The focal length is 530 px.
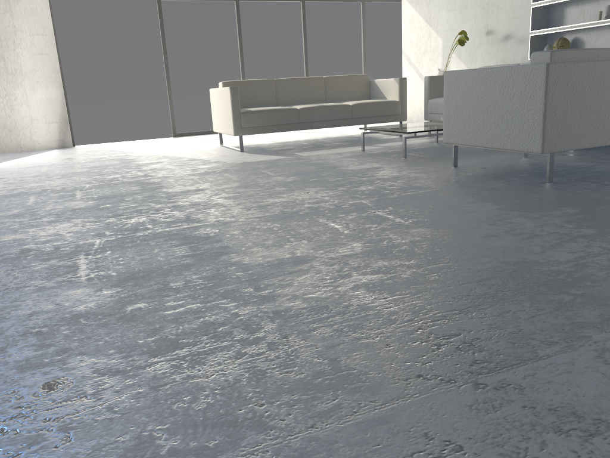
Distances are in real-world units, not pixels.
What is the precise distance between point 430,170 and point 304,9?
500cm

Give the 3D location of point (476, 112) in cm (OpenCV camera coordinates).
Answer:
(98, -67, 302)

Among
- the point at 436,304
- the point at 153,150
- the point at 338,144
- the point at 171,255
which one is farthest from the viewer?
the point at 153,150

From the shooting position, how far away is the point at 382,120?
5423mm

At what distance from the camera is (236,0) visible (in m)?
7.05

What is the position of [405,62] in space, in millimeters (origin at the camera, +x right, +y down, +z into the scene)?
(1339, -2208, 7004)

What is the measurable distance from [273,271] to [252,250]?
10.1 inches

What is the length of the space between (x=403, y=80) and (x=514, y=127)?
283 cm

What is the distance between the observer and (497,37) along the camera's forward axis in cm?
546

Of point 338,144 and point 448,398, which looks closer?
point 448,398

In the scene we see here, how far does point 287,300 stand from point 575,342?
2.23ft

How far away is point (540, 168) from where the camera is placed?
316 cm

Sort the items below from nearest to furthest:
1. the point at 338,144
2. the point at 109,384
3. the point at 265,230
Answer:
the point at 109,384, the point at 265,230, the point at 338,144

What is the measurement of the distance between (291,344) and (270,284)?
1.27 ft

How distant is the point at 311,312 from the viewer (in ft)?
4.32

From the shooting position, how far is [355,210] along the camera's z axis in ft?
7.77

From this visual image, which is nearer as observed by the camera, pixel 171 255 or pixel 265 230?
pixel 171 255

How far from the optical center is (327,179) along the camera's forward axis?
3.19 m

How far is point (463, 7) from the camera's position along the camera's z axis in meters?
5.85

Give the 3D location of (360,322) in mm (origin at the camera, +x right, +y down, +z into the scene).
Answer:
(130, 220, 1245)

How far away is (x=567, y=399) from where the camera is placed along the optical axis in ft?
2.97

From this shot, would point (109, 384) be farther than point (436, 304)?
No

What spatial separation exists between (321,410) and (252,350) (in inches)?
10.7
